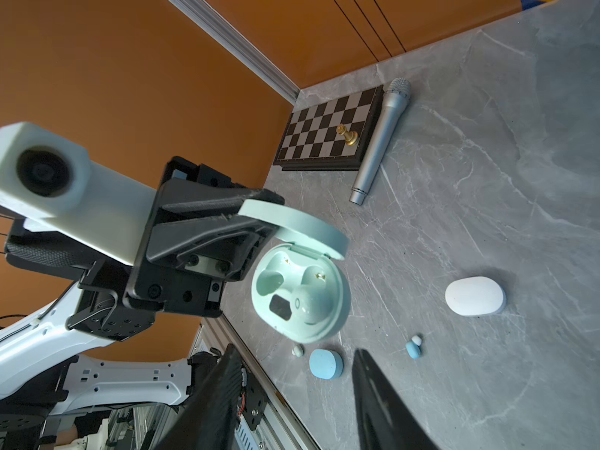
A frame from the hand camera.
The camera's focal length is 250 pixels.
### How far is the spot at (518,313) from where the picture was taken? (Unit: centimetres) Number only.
29.0

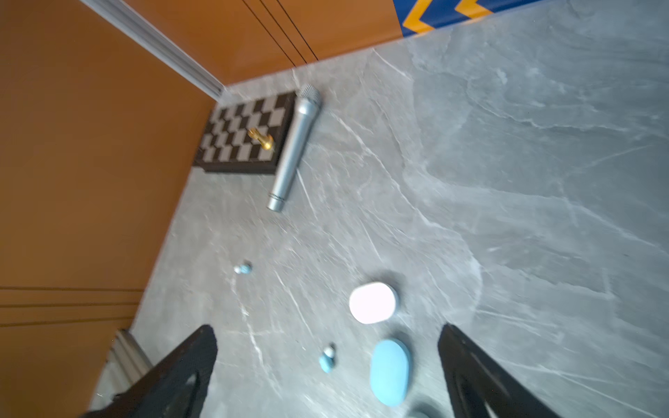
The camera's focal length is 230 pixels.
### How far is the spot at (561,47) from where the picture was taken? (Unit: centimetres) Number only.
28.0

